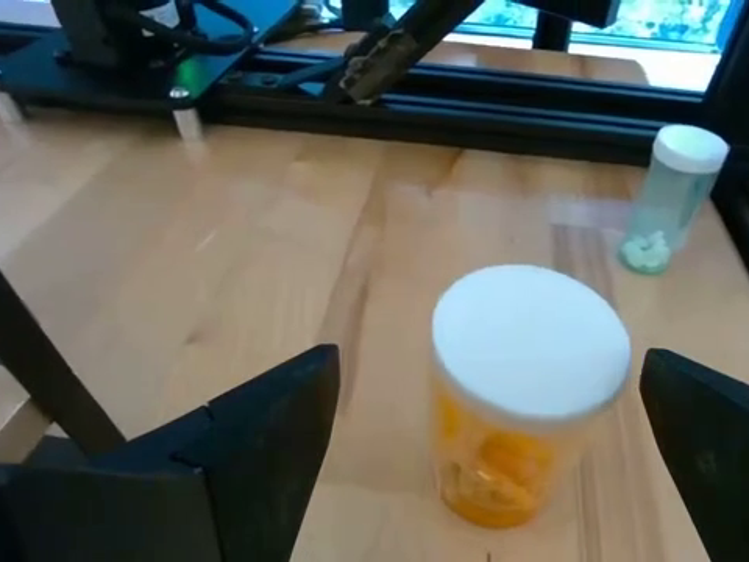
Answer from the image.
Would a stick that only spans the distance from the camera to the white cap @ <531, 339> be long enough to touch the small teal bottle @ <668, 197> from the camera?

no

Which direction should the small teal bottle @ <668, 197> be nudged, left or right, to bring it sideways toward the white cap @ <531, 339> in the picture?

left

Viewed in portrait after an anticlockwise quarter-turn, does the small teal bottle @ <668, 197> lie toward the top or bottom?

top

